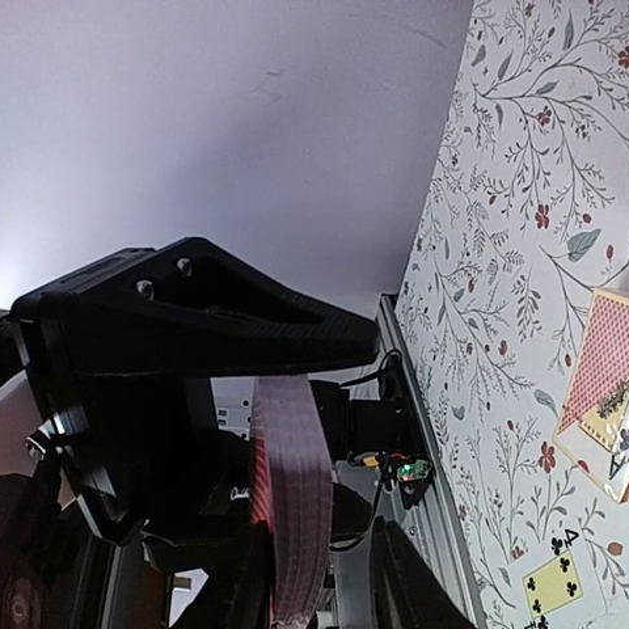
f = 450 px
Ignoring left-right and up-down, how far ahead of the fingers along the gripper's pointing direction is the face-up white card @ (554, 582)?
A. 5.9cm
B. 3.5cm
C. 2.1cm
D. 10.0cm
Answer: A.
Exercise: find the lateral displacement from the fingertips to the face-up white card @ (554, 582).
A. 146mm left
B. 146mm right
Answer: B.
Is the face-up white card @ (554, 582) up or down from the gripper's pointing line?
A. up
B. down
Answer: B.
